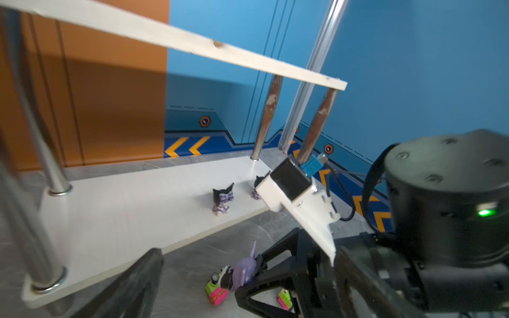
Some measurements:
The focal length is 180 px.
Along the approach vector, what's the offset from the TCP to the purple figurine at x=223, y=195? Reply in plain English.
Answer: In the pointing direction, the distance still to close between the jaws and the purple figurine at x=223, y=195 is 21.5cm.
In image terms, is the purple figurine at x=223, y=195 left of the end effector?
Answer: Yes.
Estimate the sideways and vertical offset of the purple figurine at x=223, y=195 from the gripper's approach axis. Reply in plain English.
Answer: The sideways and vertical offset from the gripper's axis to the purple figurine at x=223, y=195 is 4.4cm to the left and 13.2cm down.
